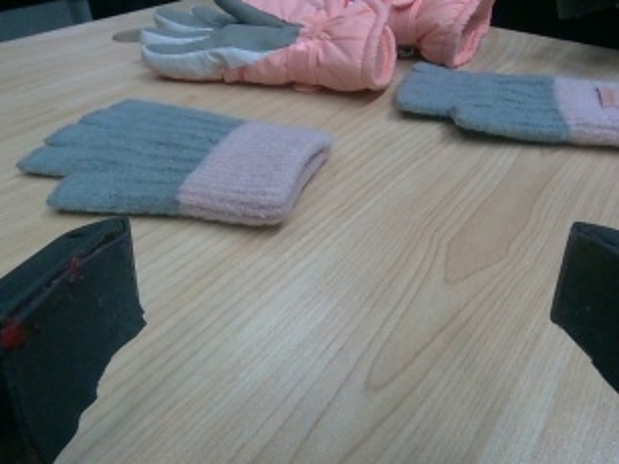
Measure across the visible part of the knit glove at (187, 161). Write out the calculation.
True size ≈ 15.6 cm
Edge pixels: (36, 150), (315, 172)
Apparent size = √((315 - 36)² + (172 - 150)²) = 280 px
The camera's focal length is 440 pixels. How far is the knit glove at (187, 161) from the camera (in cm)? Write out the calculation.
Distance = focal length · true size / apparent size = 440 · 15.6 / 280 = 24.5 cm
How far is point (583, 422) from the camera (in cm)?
13.0
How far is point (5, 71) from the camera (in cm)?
36.1
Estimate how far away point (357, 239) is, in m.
0.195
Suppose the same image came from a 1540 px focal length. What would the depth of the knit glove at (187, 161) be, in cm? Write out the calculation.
Distance = focal length · true size / apparent size = 1540 · 15.6 / 280 = 85.8 cm
